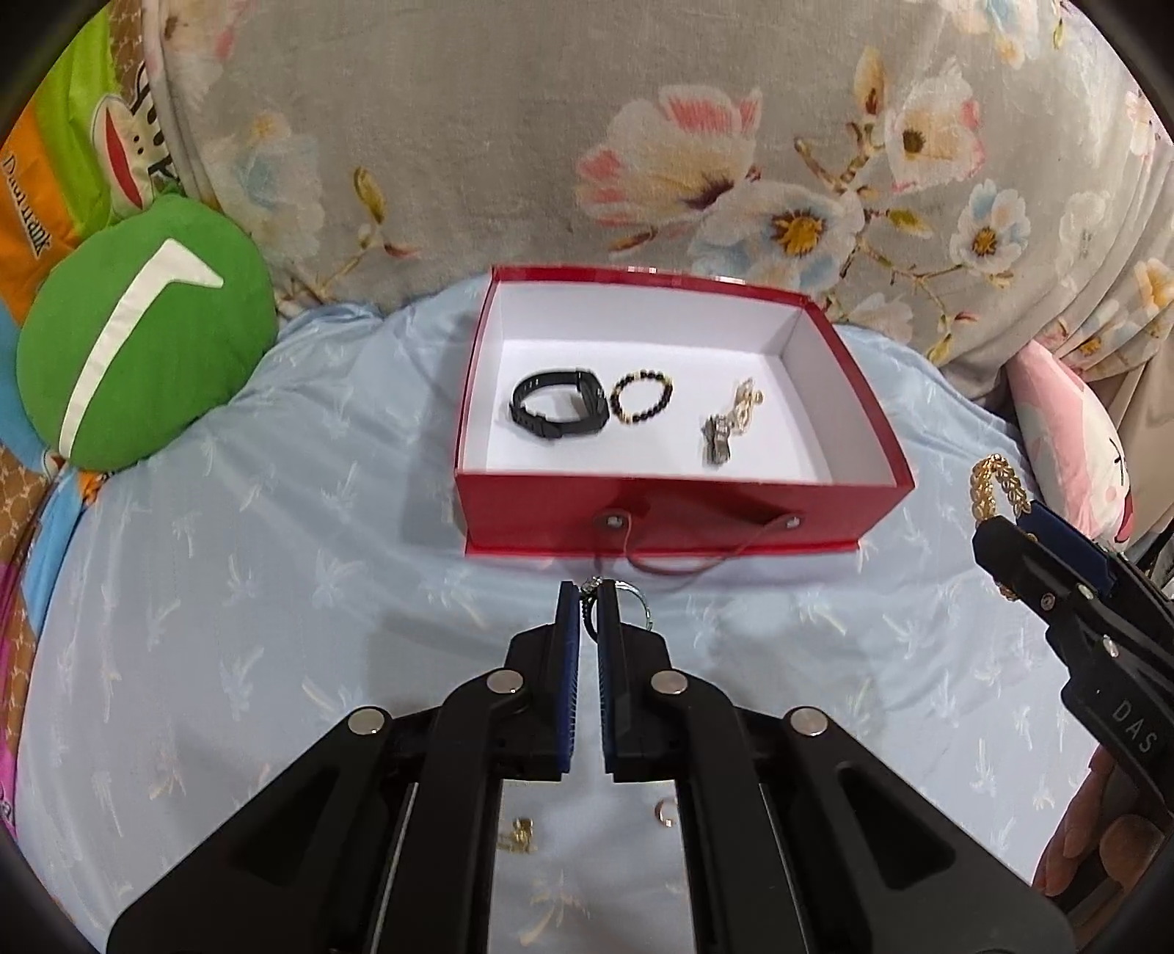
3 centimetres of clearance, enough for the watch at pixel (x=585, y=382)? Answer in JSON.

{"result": false}

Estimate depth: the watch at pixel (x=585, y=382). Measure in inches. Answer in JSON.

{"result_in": 14.4}

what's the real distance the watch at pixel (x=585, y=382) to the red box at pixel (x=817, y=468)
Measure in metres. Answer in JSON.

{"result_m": 0.231}

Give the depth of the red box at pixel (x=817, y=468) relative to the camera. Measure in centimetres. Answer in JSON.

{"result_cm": 38.9}

